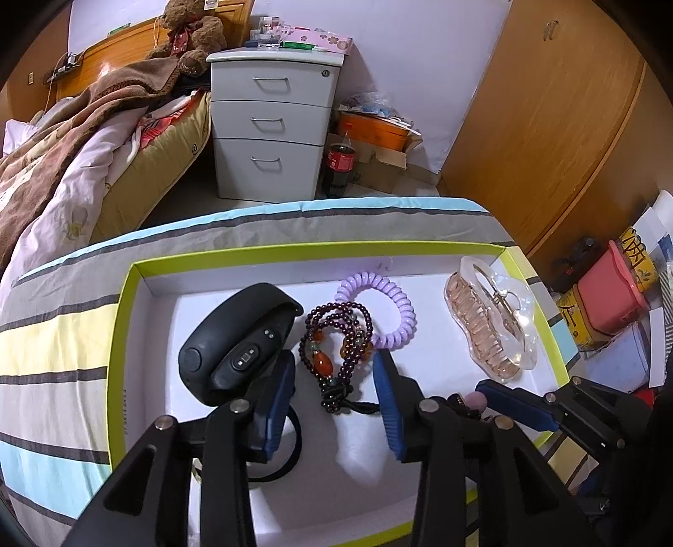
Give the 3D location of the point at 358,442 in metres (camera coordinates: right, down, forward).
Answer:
(0.013, 0.079, 0.116)

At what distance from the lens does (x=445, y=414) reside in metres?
0.07

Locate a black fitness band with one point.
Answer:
(240,341)

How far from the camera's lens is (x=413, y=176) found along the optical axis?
4.135ft

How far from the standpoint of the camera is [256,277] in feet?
0.49

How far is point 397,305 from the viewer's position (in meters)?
0.17

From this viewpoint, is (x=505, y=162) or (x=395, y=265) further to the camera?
(x=505, y=162)

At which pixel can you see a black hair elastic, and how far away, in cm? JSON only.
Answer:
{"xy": [290, 446], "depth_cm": 10.9}

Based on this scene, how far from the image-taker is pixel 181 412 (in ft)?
0.35

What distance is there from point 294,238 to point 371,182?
1003 millimetres

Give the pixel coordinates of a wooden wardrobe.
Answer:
[547,126]

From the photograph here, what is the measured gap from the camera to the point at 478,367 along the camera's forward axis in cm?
15.4

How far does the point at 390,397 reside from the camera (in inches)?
3.40

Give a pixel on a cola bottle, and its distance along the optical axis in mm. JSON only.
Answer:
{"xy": [339, 164], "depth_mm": 881}

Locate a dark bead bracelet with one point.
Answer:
(337, 345)

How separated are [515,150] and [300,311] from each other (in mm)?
895

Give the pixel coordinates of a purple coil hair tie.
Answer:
(387, 312)

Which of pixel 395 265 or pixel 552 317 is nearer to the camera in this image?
pixel 395 265

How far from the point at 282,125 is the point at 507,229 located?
2.534 feet

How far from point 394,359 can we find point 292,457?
81mm

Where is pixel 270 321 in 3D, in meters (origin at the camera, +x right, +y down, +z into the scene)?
(-0.024, 0.012, 0.099)

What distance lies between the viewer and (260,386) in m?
0.09

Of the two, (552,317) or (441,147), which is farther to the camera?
(441,147)
